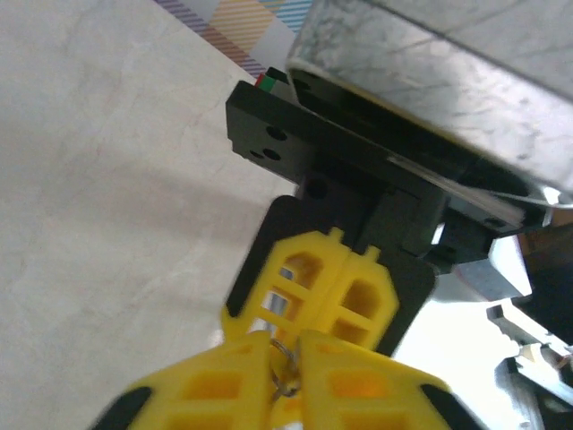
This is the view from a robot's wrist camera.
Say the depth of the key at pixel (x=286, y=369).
It's roughly 9.9 cm from the lens.
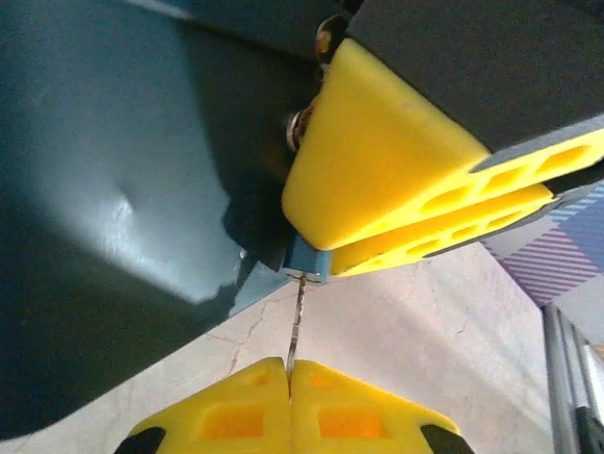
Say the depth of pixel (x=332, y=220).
It's roughly 8.2 cm from the lens.
